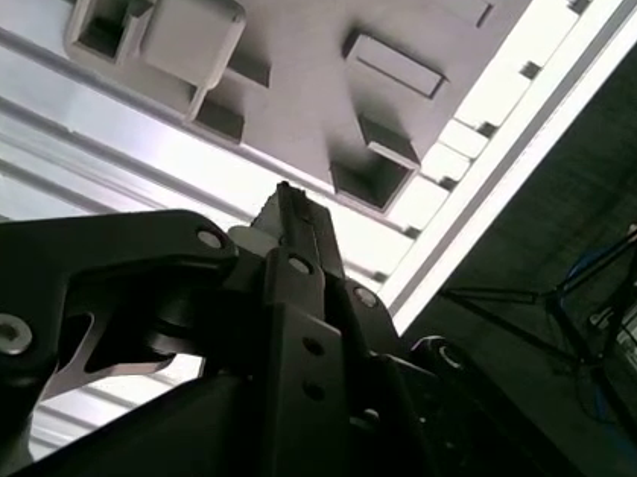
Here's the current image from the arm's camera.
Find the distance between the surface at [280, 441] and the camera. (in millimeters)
Roughly 71 millimeters.
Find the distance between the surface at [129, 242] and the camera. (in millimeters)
Roughly 100 millimeters.
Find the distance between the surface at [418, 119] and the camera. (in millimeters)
Roughly 363 millimeters.
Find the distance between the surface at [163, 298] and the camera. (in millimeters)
Roughly 106 millimeters.
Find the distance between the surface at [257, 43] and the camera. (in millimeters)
Roughly 335 millimeters.
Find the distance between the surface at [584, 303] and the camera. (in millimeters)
Roughly 1459 millimeters.
